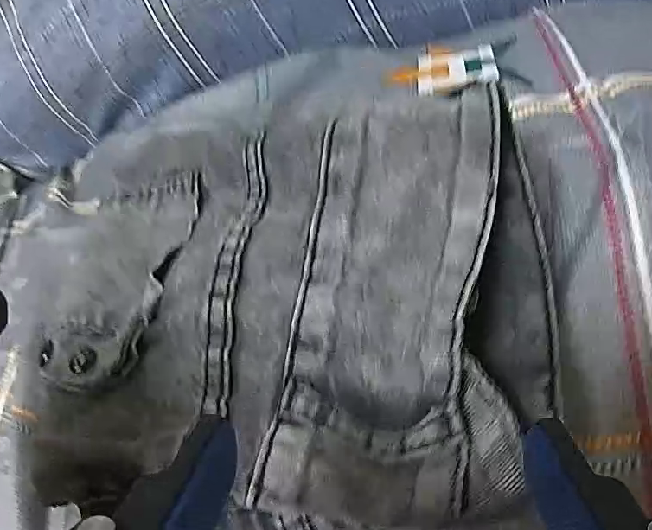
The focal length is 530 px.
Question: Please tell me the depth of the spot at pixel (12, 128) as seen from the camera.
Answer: 482 mm

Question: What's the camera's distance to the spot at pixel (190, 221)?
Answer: 228 mm

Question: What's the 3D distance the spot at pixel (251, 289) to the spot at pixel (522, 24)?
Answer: 321 mm

